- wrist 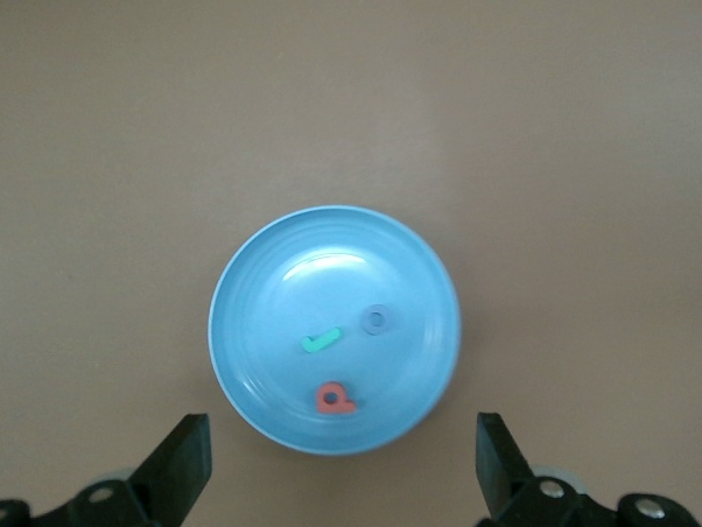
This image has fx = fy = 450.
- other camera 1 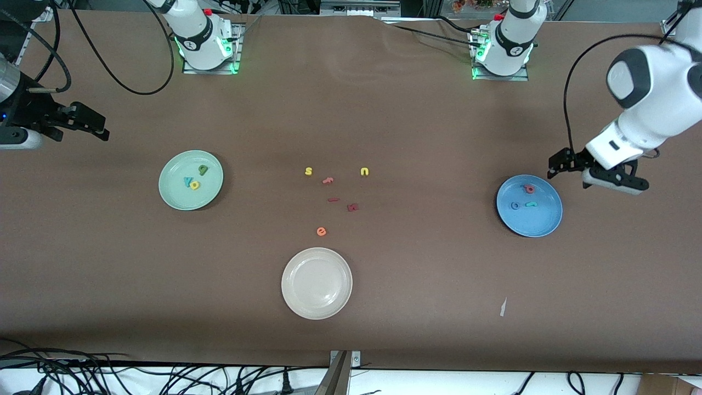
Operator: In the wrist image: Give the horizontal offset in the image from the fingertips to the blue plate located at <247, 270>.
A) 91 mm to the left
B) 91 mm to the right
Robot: A)
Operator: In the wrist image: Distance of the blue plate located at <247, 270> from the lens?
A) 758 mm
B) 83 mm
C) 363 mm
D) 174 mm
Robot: C)
